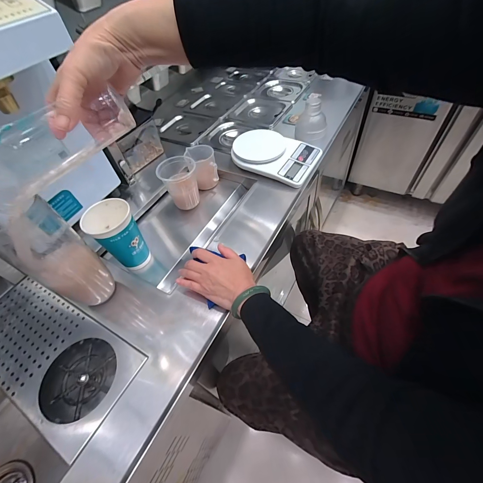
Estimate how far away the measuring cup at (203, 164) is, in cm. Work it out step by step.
Edges: (196, 145), (209, 189)
Actual size: about 11.8 cm
Size in pixels = sqrt((209 - 196)^2 + (189 - 145)^2) = 46 px
Focal length: about 250 px
Depth = focal length * actual size / size in pixels = 250 * 11.8 / 46 = 64.1 cm
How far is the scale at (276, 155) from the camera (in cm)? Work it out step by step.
Edges: (234, 140), (313, 168)
Actual size: about 21.4 cm
Size in pixels = sqrt((313 - 234)^2 + (168 - 140)^2) = 84 px
Depth = focal length * actual size / size in pixels = 250 * 21.4 / 84 = 63.7 cm
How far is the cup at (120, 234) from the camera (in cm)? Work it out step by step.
Edges: (89, 207), (151, 259)
Actual size: about 15.9 cm
Size in pixels = sqrt((151 - 89)^2 + (259 - 207)^2) = 81 px
Depth = focal length * actual size / size in pixels = 250 * 15.9 / 81 = 49.1 cm
